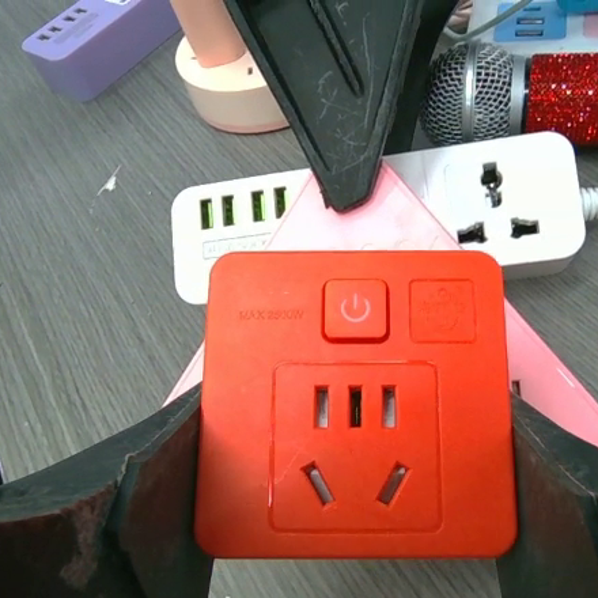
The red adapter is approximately 58 millimetres in width.
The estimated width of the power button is 12 millimetres.
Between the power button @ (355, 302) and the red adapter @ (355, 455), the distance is 29 millimetres.
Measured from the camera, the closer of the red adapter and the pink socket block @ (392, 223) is the red adapter.
